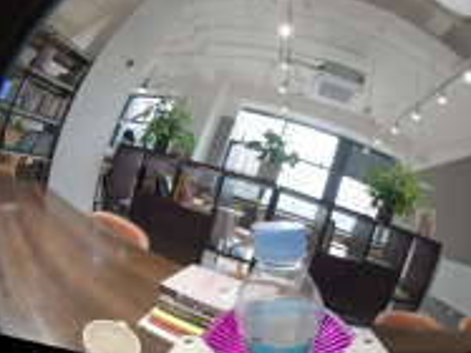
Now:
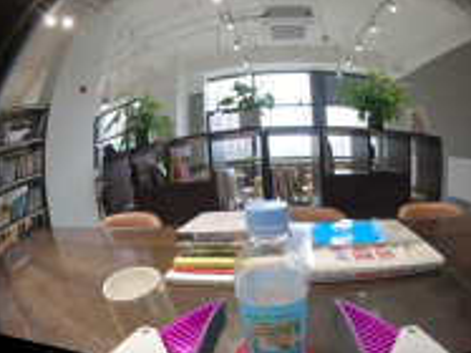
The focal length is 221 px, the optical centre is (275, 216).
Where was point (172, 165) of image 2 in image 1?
[179, 184]
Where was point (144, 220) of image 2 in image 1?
[134, 234]
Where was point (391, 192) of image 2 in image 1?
[376, 287]
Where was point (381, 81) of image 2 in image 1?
[404, 175]
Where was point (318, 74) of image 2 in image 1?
[347, 142]
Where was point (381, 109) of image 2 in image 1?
[395, 202]
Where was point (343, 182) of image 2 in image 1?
[334, 264]
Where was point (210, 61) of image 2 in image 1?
[253, 92]
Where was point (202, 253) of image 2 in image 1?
[180, 315]
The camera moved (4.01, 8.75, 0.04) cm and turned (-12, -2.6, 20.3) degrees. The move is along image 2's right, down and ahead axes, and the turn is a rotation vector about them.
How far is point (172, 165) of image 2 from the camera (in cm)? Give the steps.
Same point in image 1: (179, 184)
Lens distortion: too large to triangulate
Depth: about 155.1 cm
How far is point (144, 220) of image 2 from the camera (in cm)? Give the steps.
Same point in image 1: (134, 234)
Lens distortion: too large to triangulate
Depth: about 82.6 cm
